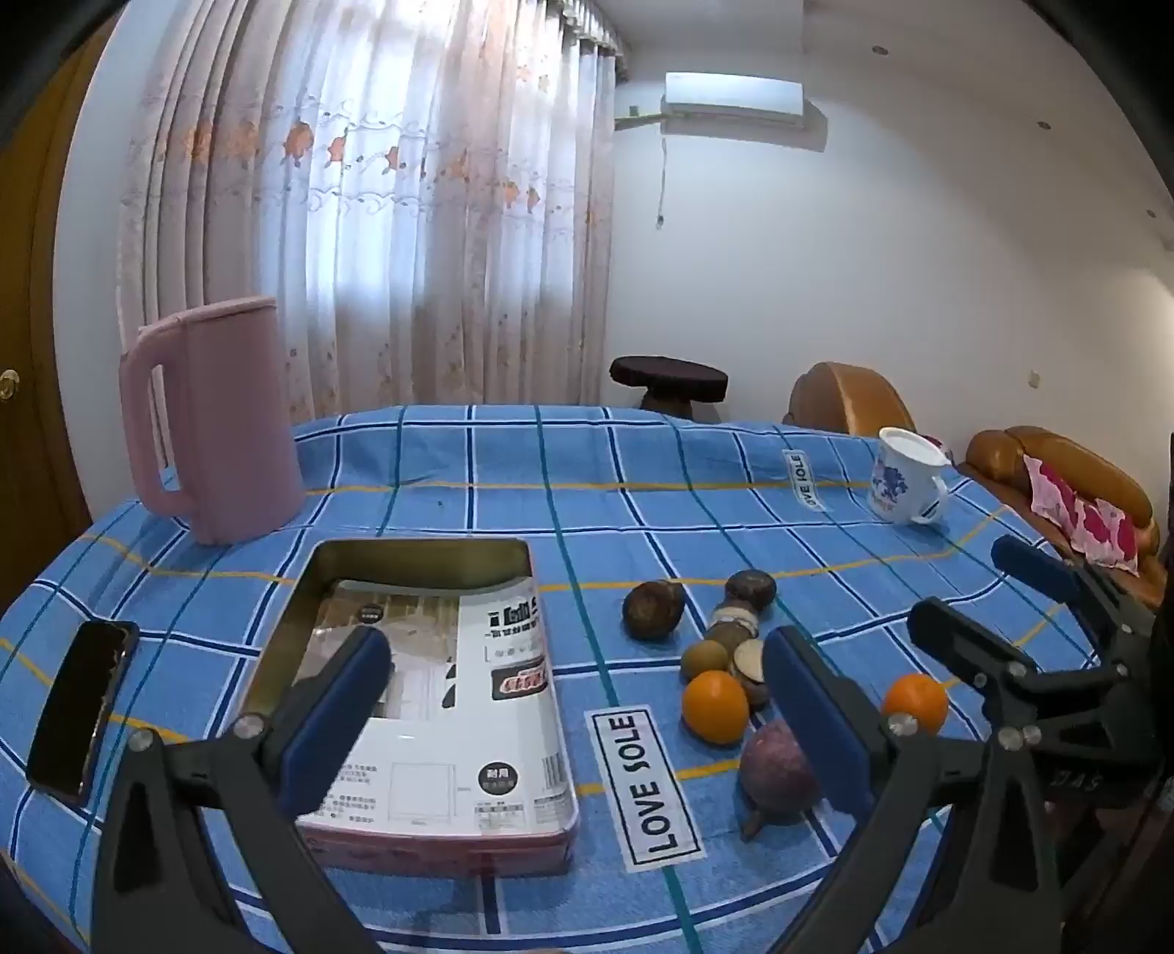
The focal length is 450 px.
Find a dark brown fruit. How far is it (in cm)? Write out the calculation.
Pixel: (654, 607)
Opposite edges: (623, 610), (683, 610)
Apparent span = 683 - 623 = 60 px
Real span ≈ 3.9 cm
Distance from the camera = focal length × real span / apparent span = 450 × 3.9 / 60 = 29.2 cm
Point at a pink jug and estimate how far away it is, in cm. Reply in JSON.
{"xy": [238, 472], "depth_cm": 31.5}
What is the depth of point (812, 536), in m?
0.411
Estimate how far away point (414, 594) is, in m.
0.299
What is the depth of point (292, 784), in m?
0.056
